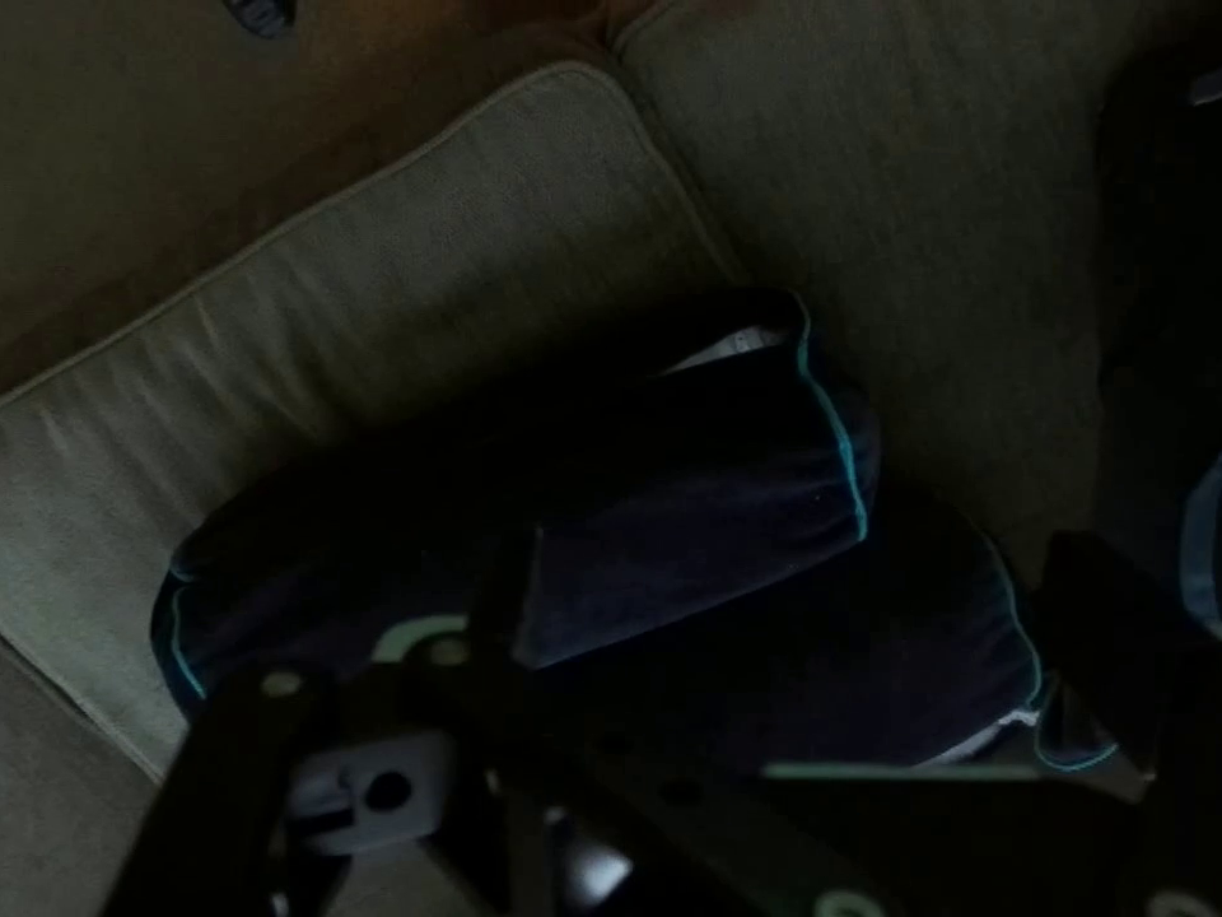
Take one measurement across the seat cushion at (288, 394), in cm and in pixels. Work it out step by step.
Real span: about 56.3 cm
Edges: (5, 637), (630, 103)
Span in pixels = sqrt((630 - 5)^2 + (637 - 103)^2) = 822 px
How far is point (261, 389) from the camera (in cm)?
60.2
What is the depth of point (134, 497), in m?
0.624
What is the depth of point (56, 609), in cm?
65.4
